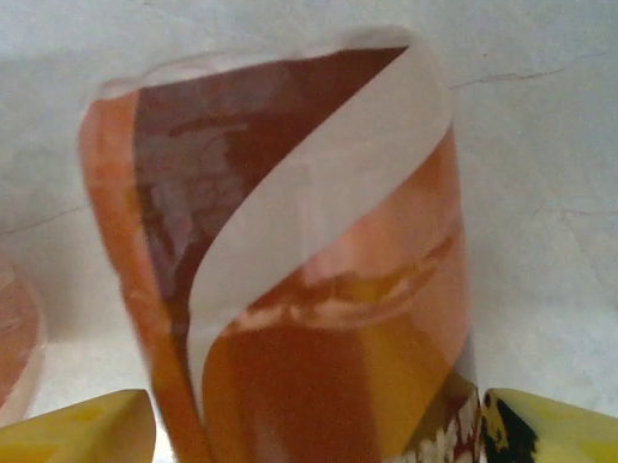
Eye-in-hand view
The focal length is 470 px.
Input: Distance of the spot at x=617, y=158 from the lens?
[a] 6.7 cm
[b] 10.9 cm
Output: b
Input: Is the spot at x=78, y=462 farther from the camera than the spot at x=559, y=47, or is it the other way around?
[a] the spot at x=559, y=47
[b] the spot at x=78, y=462
Output: a
Input: Is the spot at x=337, y=403 more in the foreground than the spot at x=503, y=37?
[a] Yes
[b] No
Output: a
